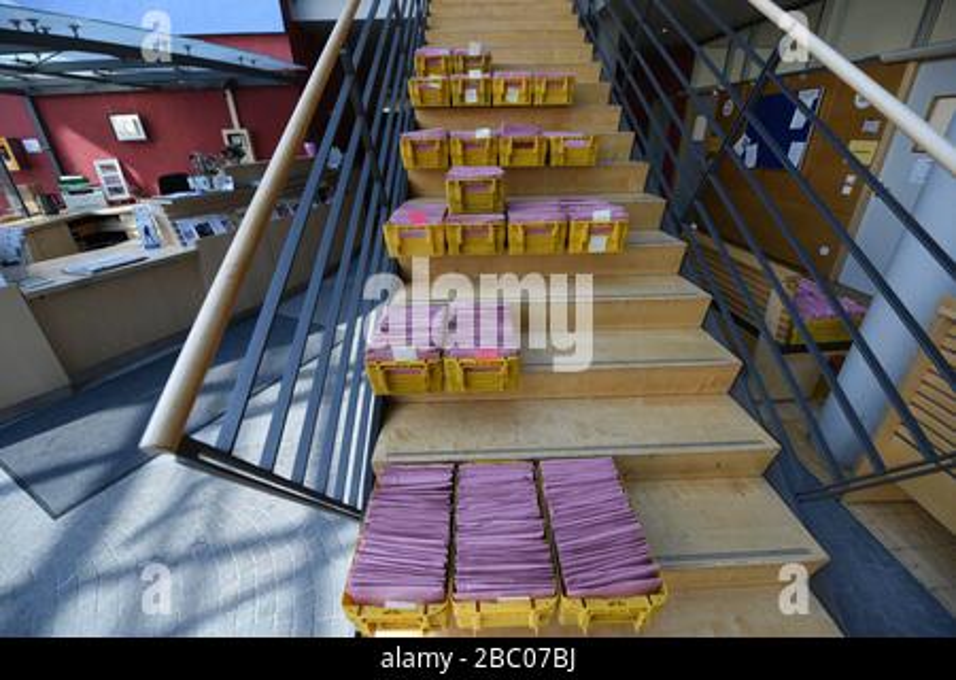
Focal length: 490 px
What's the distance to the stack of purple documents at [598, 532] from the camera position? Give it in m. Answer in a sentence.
In this image, the depth of the stack of purple documents at [598, 532] is roughly 1.31 metres.

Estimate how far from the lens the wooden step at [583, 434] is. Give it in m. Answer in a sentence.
The distance from the camera to the wooden step at [583, 434] is 1.62 metres.

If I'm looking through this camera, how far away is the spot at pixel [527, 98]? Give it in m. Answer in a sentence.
Measured from the camera, the spot at pixel [527, 98] is 2.37 metres away.

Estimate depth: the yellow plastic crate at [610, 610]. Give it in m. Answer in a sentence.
The yellow plastic crate at [610, 610] has a depth from the camera of 1.20 metres.

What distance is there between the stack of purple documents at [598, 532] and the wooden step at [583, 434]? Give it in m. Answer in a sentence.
The stack of purple documents at [598, 532] and the wooden step at [583, 434] sit about 0.37 metres from each other.

